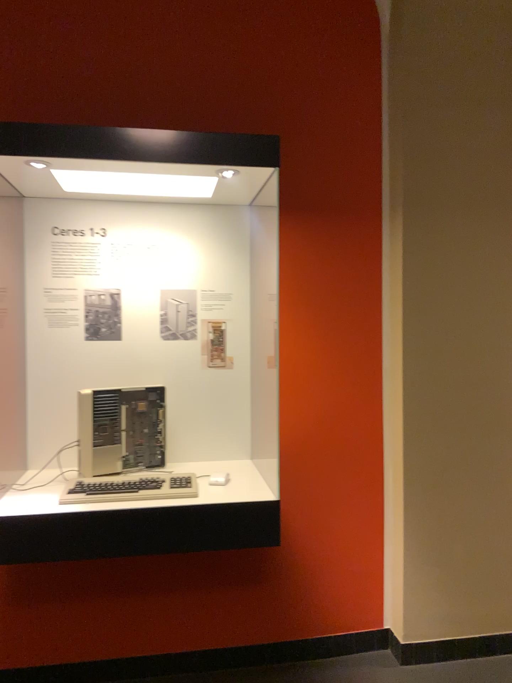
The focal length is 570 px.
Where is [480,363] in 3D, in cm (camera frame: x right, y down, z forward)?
(98, 13, 249)

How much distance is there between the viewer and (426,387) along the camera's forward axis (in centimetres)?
245

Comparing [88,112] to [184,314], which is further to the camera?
[88,112]

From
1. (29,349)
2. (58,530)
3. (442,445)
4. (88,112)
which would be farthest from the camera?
(442,445)

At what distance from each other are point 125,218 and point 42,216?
0.35 metres

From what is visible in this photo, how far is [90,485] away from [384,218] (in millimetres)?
1647

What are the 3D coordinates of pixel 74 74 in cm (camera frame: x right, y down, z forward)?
(-73, -105, 230)

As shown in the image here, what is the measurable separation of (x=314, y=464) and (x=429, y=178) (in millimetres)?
1327

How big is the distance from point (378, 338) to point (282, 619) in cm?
129

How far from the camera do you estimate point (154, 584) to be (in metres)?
2.37

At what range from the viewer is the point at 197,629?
2.42 m

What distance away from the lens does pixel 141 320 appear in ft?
5.84

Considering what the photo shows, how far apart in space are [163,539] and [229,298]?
784mm

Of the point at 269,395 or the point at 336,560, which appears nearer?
the point at 269,395

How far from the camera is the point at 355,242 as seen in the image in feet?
8.28

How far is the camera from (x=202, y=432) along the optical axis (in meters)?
1.82

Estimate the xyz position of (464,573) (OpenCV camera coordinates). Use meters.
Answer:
(0.91, 1.05, 2.49)

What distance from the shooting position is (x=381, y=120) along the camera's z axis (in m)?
2.55

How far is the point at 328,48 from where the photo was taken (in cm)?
250

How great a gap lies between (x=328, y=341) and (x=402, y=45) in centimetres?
133

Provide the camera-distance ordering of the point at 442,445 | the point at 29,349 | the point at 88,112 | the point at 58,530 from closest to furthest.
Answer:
the point at 58,530
the point at 29,349
the point at 88,112
the point at 442,445

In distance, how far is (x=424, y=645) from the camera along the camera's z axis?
249 centimetres

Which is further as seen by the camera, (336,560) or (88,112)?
(336,560)
